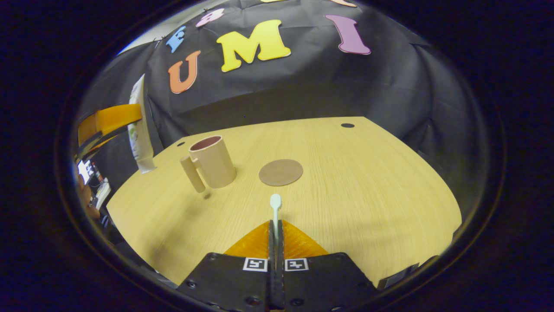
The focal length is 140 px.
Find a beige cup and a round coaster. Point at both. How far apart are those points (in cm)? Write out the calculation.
Beige cup: pixel (208, 159), depth ≈ 24.8 cm
Round coaster: pixel (281, 171), depth ≈ 30.3 cm
Difference across the image ≈ 14.7 cm
Depth difference = 30.3 - 24.8 = 5.5 cm
Total distance = √(difference across the image² + depth difference²) = √(14.7² + 5.5²) = 15.7 cm
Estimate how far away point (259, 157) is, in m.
0.381
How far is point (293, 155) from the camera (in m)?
0.364
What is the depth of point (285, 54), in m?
0.481
